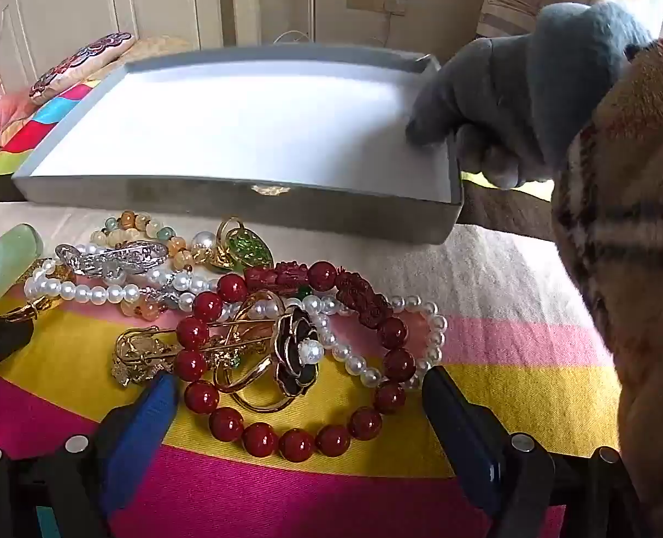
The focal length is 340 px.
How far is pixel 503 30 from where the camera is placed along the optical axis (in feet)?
1.74

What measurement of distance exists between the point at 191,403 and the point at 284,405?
0.106 ft

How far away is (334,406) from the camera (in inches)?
4.43

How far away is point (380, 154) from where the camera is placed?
197 millimetres

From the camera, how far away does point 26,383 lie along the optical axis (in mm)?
100

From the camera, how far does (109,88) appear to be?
0.836 feet

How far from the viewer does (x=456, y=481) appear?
9.5cm

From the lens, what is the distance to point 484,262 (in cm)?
16.2

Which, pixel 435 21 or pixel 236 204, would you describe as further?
pixel 435 21

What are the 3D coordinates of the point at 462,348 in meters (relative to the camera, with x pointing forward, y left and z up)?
(0.130, -0.055, -0.032)

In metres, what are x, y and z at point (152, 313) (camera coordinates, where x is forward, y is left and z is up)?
(0.124, 0.074, -0.018)

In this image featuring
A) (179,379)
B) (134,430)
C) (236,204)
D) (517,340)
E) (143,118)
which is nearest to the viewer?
(134,430)

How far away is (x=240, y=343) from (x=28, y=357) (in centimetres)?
11.4

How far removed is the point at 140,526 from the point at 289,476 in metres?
0.06

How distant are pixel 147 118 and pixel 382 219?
211 mm

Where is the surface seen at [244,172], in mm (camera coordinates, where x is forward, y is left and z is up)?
(187, 50, 57)

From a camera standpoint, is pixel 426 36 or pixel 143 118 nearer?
pixel 143 118

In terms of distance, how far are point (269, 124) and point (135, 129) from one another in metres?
0.11

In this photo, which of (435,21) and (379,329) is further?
(435,21)

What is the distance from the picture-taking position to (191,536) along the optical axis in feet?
0.25

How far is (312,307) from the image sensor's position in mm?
125

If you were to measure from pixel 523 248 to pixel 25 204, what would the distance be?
35.0cm

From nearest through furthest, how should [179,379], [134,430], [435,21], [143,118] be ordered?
[134,430] → [179,379] → [143,118] → [435,21]
